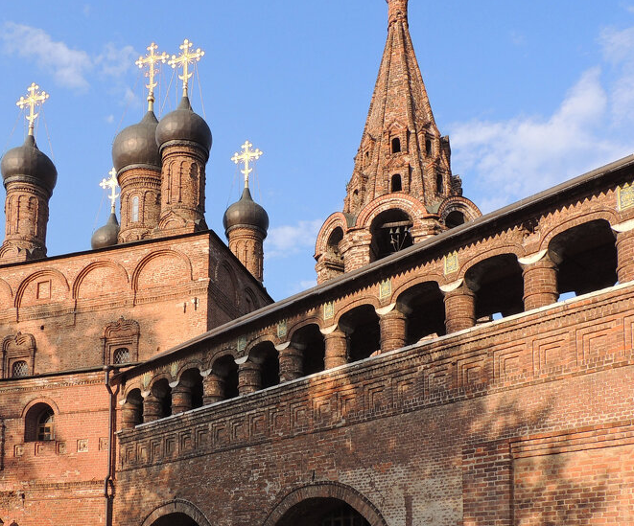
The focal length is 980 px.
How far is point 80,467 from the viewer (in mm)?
19653

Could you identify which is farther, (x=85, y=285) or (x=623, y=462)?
(x=85, y=285)

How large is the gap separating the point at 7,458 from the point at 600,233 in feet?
45.3

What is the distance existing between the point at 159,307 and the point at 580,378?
14.7m

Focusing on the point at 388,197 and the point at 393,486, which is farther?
the point at 388,197

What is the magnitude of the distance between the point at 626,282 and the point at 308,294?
214 inches

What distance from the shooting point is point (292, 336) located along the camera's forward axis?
15632 mm

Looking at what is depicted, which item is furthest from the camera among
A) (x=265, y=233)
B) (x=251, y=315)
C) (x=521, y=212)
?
(x=265, y=233)

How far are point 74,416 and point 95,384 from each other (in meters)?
0.79

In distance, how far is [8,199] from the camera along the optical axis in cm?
2812

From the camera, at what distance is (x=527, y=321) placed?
11.6 m

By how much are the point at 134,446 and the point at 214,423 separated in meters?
3.14

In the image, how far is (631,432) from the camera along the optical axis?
402 inches

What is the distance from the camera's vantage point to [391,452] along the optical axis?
13007mm

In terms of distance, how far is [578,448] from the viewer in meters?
10.7

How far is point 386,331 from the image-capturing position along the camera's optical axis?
1386 cm

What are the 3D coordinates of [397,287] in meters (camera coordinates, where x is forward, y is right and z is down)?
(13.83, 1.13, 0.35)

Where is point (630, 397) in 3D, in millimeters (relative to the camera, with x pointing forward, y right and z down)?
(10361, 3245, 1393)

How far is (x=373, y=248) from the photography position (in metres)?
23.9

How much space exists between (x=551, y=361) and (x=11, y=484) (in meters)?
13.2

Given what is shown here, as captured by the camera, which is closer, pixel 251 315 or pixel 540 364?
pixel 540 364

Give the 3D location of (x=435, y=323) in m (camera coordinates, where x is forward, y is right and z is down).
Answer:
(16.15, 1.94, 0.99)

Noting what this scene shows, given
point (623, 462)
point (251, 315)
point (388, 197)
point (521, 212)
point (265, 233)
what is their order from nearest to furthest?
point (623, 462) < point (521, 212) < point (251, 315) < point (388, 197) < point (265, 233)
